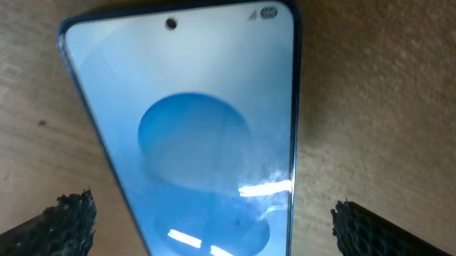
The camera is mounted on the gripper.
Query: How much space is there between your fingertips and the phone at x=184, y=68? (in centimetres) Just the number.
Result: 5.3
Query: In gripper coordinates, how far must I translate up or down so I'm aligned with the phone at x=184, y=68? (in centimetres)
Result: 4.9 up
